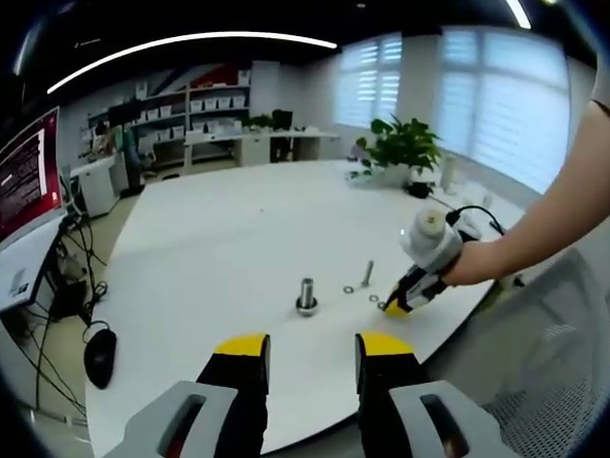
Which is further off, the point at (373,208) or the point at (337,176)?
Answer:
point at (337,176)
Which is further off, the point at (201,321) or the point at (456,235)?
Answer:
point at (201,321)
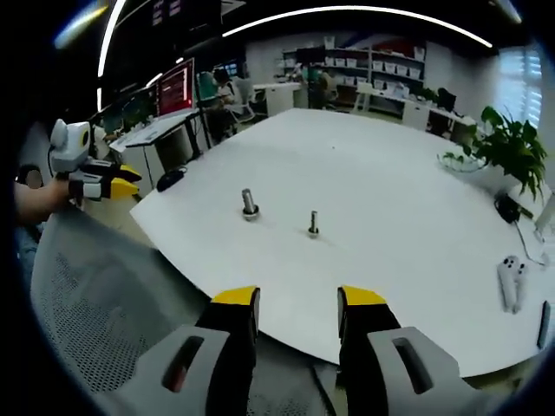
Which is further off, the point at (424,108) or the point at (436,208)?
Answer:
point at (424,108)
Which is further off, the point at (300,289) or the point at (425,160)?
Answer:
point at (425,160)
